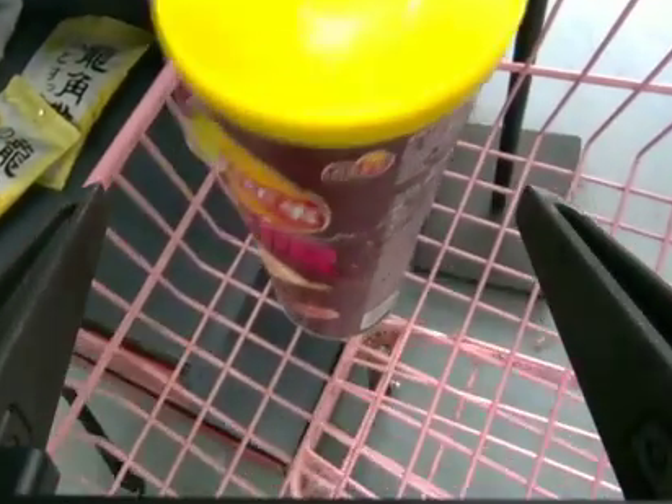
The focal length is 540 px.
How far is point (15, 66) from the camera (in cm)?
60.0
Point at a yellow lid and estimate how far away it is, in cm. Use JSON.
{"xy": [338, 26], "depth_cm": 9.3}
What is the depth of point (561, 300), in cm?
10.2
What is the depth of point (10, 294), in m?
0.086
